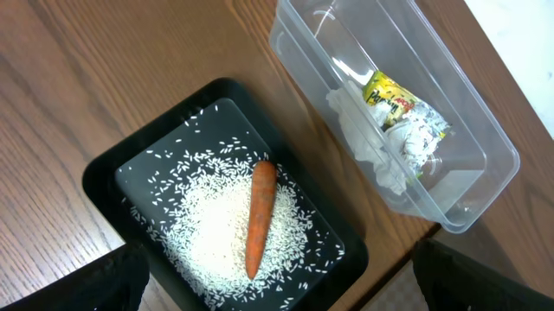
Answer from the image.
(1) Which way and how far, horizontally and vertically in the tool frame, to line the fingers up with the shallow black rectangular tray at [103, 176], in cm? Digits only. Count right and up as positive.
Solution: (-18.1, -7.4)
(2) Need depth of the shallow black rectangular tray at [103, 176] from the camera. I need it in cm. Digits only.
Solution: 28.9
